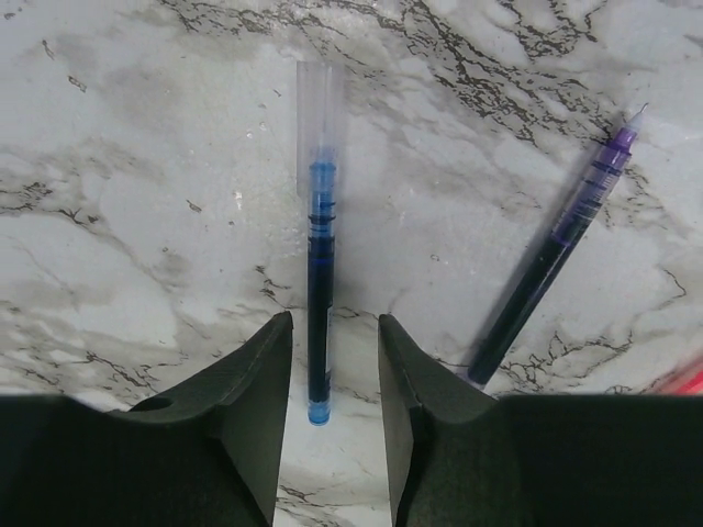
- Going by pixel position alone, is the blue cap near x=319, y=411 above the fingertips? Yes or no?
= no
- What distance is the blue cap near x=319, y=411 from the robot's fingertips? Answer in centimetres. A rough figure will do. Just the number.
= 6
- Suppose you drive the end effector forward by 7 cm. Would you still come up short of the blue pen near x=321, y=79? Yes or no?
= no
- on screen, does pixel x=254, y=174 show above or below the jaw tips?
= above
